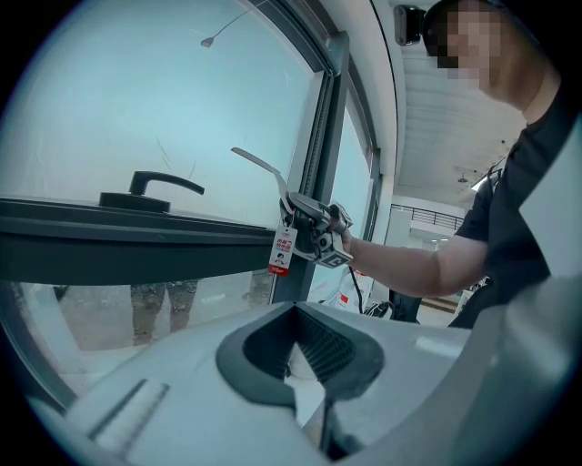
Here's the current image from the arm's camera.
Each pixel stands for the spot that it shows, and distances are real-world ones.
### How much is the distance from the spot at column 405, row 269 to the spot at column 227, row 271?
393mm.

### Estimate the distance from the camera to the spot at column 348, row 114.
795mm.

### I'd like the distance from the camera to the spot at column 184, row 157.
199mm.

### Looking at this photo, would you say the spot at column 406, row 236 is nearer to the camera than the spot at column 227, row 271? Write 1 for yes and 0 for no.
0

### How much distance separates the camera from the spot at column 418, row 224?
3093mm.

